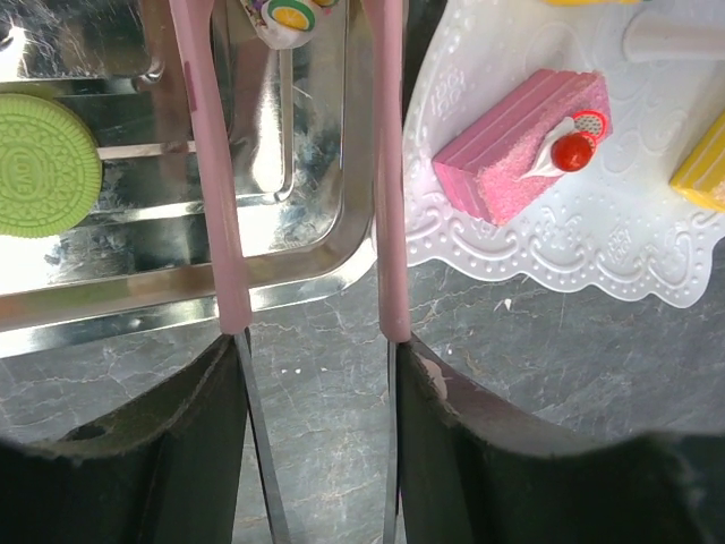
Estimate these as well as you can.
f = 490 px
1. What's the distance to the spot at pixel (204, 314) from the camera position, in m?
That's 0.190 m.
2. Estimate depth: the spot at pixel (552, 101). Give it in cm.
About 19.6 cm.
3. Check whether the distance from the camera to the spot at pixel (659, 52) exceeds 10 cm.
yep
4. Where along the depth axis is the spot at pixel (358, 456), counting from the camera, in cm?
I'd say 28.2 cm.
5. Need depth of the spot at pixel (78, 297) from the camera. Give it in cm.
About 17.1 cm.
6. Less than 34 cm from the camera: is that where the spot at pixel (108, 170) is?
yep
